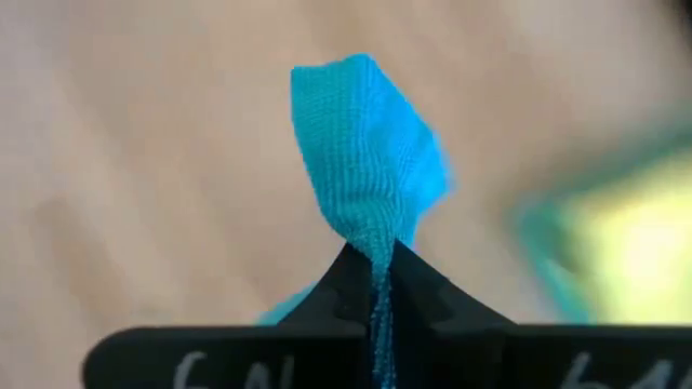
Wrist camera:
Which is the more distant of pixel x=545, y=142 and pixel x=514, y=350? pixel x=545, y=142
Which is the more distant of pixel x=455, y=312 and pixel x=71, y=78? pixel x=71, y=78
If I'm looking through this camera, how far away is pixel x=239, y=177, in centimetres? 27.5
